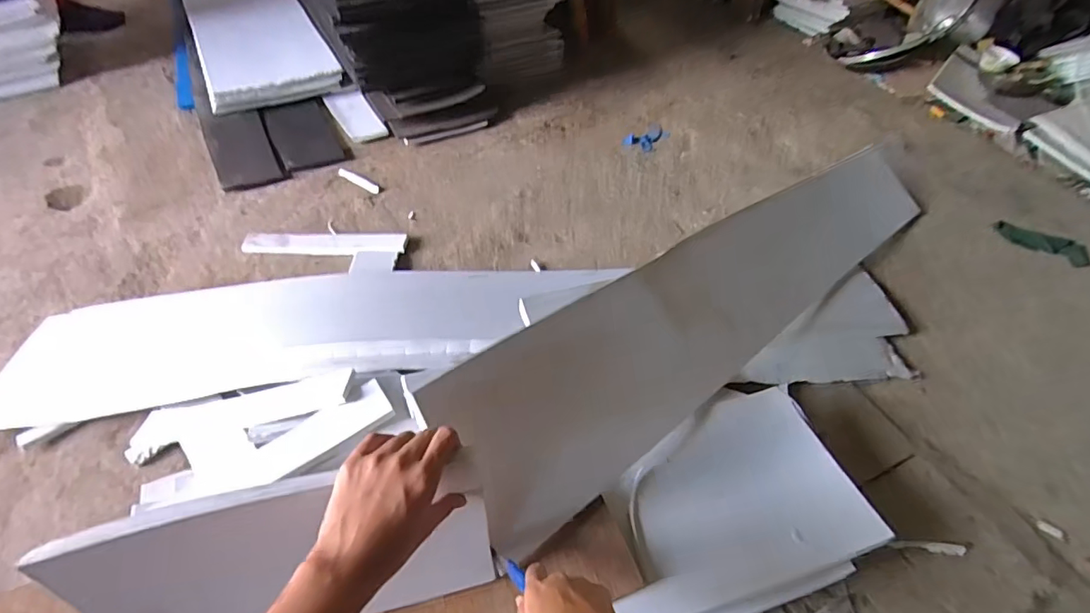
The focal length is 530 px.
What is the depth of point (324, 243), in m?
0.95
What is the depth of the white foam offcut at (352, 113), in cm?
123.6
